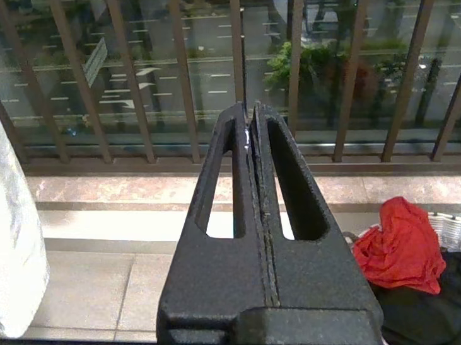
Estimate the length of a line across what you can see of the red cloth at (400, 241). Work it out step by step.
Real size ≈ 17.9 cm
Edges: (395, 288), (406, 199)
Size in pixels = sqrt((406 - 395)^2 + (288 - 199)^2) = 90 px
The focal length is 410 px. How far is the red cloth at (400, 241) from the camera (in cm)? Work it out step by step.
Depth = focal length * real size / size in pixels = 410 * 17.9 / 90 = 81.5 cm
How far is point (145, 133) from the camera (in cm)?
108.6
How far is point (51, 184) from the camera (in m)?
1.144
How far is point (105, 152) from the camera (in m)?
1.132
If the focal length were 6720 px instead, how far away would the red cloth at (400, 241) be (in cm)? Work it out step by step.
Depth = focal length * real size / size in pixels = 6720 * 17.9 / 90 = 1336.5 cm
